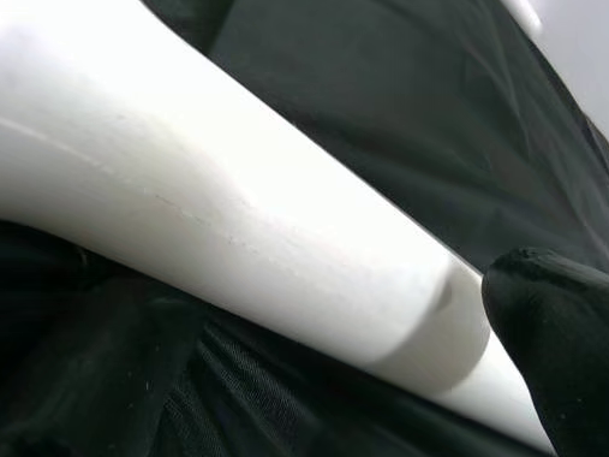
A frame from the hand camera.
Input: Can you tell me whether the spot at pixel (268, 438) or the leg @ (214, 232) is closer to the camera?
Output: The nearer one is the leg @ (214, 232).
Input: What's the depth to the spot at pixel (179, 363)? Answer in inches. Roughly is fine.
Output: I'd estimate 3 inches.
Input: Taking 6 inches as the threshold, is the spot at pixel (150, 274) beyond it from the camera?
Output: no
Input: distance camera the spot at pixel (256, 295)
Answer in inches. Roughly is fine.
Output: 3 inches.
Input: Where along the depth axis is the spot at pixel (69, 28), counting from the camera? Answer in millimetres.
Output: 61 millimetres, roughly.
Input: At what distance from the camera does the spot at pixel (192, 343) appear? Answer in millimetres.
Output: Around 85 millimetres.
